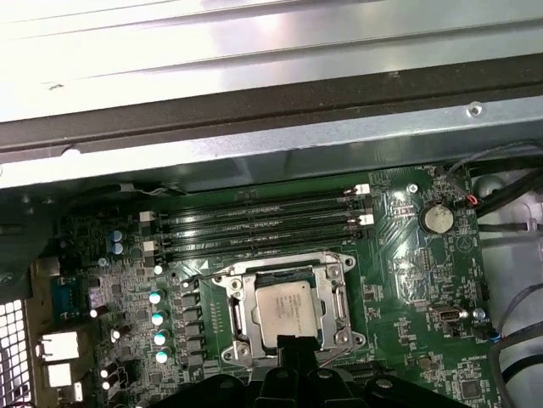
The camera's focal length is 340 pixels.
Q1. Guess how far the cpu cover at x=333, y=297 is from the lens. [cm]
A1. Roughly 23.4 cm.

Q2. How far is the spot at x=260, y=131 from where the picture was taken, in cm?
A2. Roughly 9.4 cm.

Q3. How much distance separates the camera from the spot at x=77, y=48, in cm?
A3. Roughly 27.4 cm.

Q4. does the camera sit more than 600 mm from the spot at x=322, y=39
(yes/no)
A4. No.

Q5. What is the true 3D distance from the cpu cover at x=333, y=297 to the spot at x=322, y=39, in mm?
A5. Roughly 203 mm.

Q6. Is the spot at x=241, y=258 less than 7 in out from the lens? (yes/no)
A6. No.

